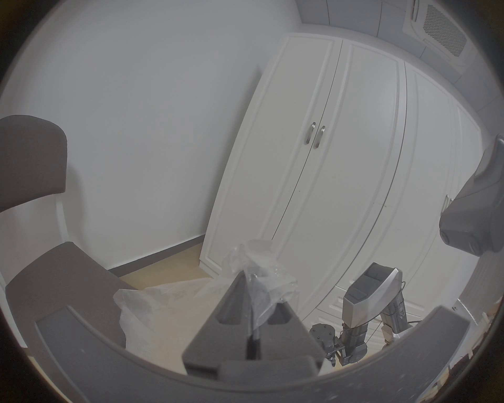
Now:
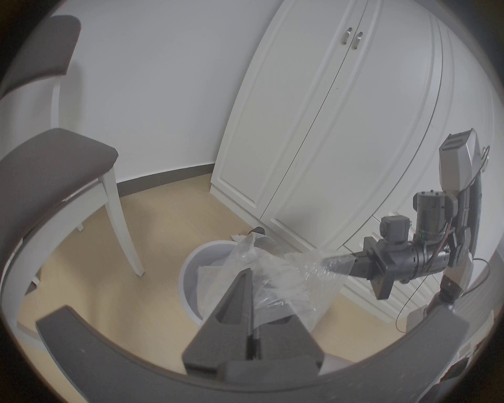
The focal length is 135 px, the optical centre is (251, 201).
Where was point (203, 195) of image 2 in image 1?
[192, 269]
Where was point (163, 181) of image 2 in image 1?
[157, 259]
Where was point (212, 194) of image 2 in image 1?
[201, 268]
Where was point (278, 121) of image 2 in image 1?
[253, 218]
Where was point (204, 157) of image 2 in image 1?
[192, 231]
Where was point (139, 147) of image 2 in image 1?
[136, 236]
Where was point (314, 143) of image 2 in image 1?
[283, 236]
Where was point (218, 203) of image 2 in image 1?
[208, 276]
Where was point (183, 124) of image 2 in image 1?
[173, 212]
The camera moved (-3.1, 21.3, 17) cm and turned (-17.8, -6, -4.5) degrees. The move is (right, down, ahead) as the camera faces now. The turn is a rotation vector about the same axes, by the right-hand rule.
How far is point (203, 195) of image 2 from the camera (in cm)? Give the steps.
Match in image 1: (192, 269)
Lens distortion: too large to triangulate
Depth by eye: about 86.0 cm
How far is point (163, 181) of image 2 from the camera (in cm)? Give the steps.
Match in image 1: (157, 259)
Lens distortion: too large to triangulate
Depth by eye: about 76.8 cm
